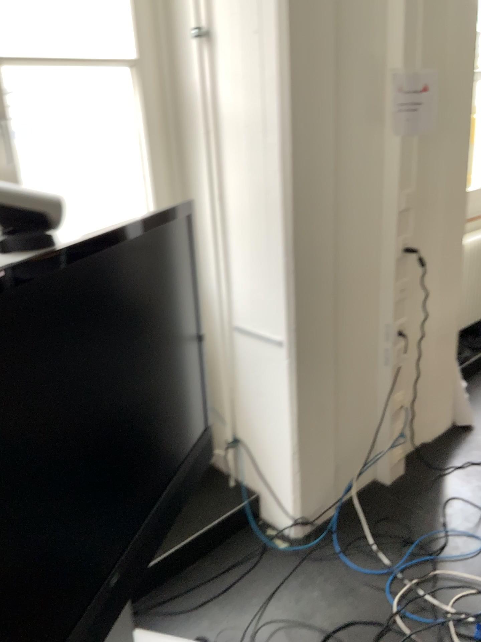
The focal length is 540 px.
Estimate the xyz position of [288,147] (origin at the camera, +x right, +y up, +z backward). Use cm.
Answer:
(15, 52, -169)

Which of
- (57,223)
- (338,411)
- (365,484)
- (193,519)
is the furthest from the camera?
(365,484)

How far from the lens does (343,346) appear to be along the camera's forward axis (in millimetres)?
2180

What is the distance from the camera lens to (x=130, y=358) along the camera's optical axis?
1.24 metres

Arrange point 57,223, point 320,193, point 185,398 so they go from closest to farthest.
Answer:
point 57,223 → point 185,398 → point 320,193

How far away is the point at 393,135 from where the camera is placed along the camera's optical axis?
1989 millimetres

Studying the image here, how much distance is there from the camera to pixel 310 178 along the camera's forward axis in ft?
5.85

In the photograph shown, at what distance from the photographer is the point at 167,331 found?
4.75 feet

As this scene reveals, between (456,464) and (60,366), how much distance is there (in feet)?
7.14

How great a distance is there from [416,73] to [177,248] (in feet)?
3.97

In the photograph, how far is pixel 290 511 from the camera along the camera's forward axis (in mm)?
2166

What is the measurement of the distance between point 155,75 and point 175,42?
136 millimetres

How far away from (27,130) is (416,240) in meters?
1.61

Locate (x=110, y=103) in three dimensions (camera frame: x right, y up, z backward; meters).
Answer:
(-0.50, 0.82, -2.11)

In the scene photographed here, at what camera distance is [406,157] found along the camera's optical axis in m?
2.07

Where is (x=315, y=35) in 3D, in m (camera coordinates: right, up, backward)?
(0.24, 0.87, -1.68)

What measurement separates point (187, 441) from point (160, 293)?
0.49 m

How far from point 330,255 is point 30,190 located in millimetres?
1229

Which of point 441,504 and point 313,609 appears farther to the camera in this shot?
point 441,504

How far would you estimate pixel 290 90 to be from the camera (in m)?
1.64

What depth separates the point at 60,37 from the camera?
69.3 inches

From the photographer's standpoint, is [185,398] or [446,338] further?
[446,338]

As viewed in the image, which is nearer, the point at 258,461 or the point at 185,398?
the point at 185,398
